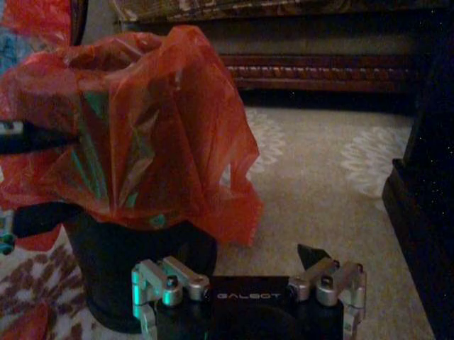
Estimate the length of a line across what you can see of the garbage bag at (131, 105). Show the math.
Real size ≈ 25.6 cm
Endpoints: (131, 32), (131, 227)
Size in the image = 227 - 32 = 195 px
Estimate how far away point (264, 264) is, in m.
0.409
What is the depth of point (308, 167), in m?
0.608
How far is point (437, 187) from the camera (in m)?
0.397
